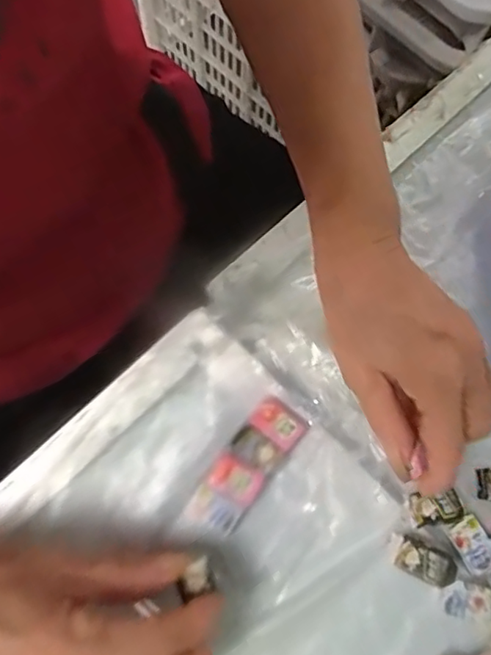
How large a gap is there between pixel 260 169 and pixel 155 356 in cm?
26.0

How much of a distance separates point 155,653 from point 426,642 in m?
0.148

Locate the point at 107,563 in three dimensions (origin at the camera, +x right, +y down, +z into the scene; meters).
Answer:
(-0.058, 0.099, 0.259)

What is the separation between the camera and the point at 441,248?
35.1cm

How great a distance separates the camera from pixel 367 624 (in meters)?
0.304

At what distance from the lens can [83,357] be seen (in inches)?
14.94

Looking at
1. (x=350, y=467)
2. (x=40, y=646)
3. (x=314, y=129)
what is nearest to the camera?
(x=40, y=646)

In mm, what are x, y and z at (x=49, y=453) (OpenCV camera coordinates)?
(-103, 65, 319)

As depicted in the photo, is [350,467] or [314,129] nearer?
[314,129]

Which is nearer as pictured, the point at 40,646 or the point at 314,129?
the point at 40,646

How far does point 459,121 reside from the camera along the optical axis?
38.0cm

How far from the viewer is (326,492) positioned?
0.315 meters

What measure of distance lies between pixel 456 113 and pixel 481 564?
0.923ft

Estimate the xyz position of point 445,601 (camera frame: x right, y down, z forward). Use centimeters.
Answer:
(10.2, 13.8, 30.4)

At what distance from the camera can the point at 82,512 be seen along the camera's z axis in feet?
1.010

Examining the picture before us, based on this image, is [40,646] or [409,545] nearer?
[40,646]

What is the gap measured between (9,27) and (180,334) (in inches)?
7.00

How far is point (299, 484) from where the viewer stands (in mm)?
318

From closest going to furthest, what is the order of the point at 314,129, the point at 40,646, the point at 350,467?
the point at 40,646 < the point at 314,129 < the point at 350,467

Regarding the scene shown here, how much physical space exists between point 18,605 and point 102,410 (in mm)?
116

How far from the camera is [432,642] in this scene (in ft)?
0.993

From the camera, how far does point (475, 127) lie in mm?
372

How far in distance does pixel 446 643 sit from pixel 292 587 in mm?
83
